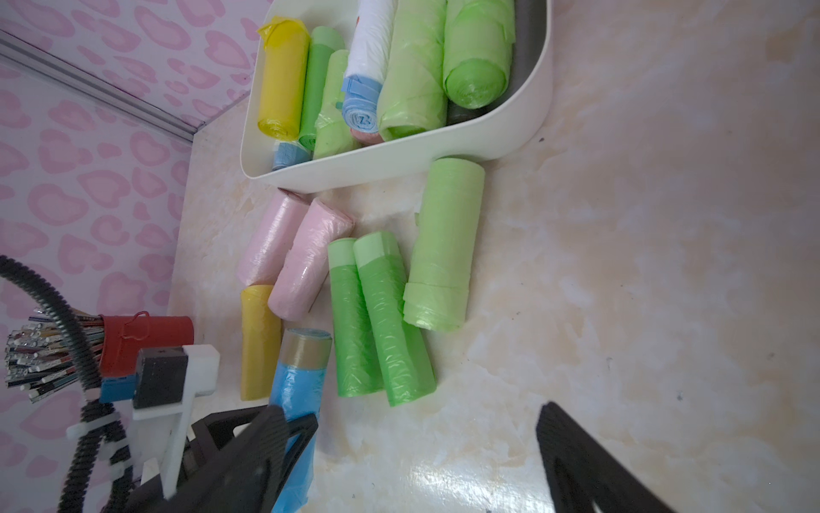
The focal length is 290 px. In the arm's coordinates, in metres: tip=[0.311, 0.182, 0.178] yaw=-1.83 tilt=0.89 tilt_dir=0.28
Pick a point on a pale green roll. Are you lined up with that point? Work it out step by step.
Pale green roll: at (443, 244)
Going straight down, the gripper lands at: (519, 374)
Gap right in the picture ≈ -0.040 m
Gap up in the picture ≈ 0.096 m
Picture right, in the arm's axes = (cos(yaw), sin(yaw)) = (cos(-1.83), sin(-1.83)) = (-0.256, -0.967)
Picture up, in the arm's axes = (-sin(yaw), cos(yaw)) = (0.967, -0.256)
Move = gap right × picture right + gap up × picture up = -0.040 × (-0.256, -0.967) + 0.096 × (0.967, -0.256) = (0.103, 0.014) m
New position = tip + move = (0.311, 0.182) + (0.103, 0.014) = (0.414, 0.196) m
Length of the move = √(0.103² + 0.014²) = 0.104 m
Lined up (within 0.02 m)? 0.104 ≥ 0.02, so no
